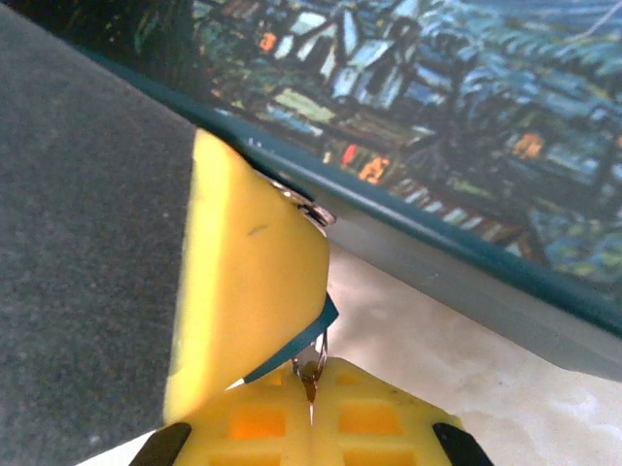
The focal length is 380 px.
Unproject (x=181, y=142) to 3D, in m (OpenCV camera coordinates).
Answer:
(-0.016, -0.011, 0.046)

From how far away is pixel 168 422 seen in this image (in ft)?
0.14

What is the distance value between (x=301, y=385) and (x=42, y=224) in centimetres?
5.6

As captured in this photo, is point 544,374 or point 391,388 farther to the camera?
point 544,374

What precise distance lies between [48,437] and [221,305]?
2.2cm

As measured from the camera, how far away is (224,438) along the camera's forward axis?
0.06 metres

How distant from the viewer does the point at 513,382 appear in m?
0.12

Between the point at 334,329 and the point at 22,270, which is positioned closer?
the point at 22,270

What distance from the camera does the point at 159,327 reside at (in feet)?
0.14

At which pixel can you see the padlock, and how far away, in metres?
(316, 325), 0.075 metres

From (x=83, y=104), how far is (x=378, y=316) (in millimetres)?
103

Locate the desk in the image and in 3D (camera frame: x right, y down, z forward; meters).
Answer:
[428,380], at (0.037, 0.045, 0.119)

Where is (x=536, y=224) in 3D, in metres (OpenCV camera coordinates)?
(0.025, -0.001, 0.042)

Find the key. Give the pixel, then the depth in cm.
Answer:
[309,385], 7.8 cm

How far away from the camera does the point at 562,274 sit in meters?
0.04

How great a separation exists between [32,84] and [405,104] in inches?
1.72

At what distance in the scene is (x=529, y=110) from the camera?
47 millimetres

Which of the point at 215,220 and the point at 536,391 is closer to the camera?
the point at 215,220

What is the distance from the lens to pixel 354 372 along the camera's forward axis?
83 mm

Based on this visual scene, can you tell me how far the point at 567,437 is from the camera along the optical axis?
112mm
